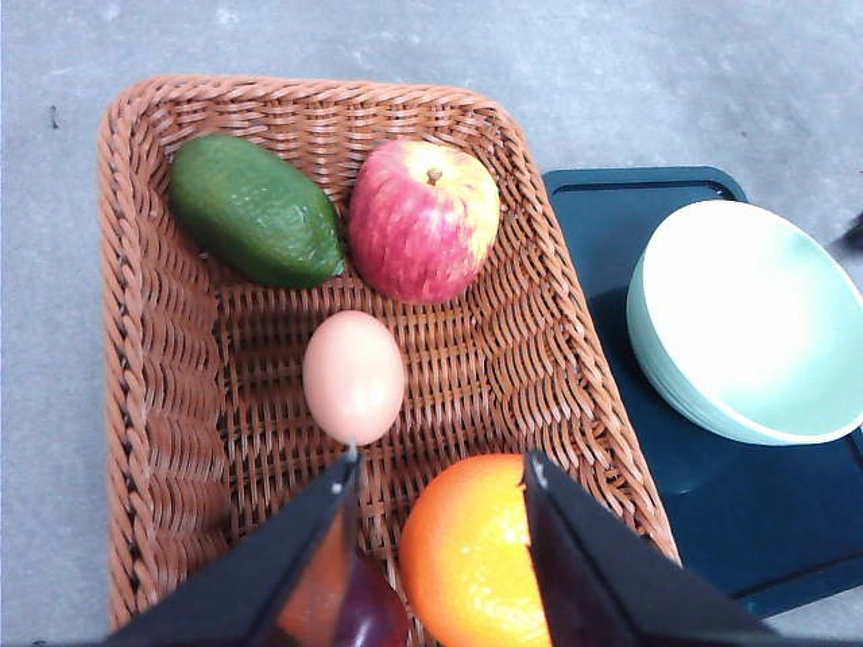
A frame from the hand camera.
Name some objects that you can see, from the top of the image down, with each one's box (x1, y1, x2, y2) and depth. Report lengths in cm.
1. brown wicker basket: [98, 75, 677, 625]; 25.7 cm
2. green avocado: [169, 133, 344, 287]; 26.0 cm
3. red apple: [348, 140, 500, 303]; 26.1 cm
4. dark blue tray: [545, 167, 863, 616]; 33.0 cm
5. light green bowl: [627, 201, 863, 445]; 37.8 cm
6. pink egg: [303, 310, 406, 445]; 25.1 cm
7. orange fruit: [399, 454, 552, 647]; 21.6 cm
8. dark red fruit: [333, 553, 409, 647]; 20.2 cm

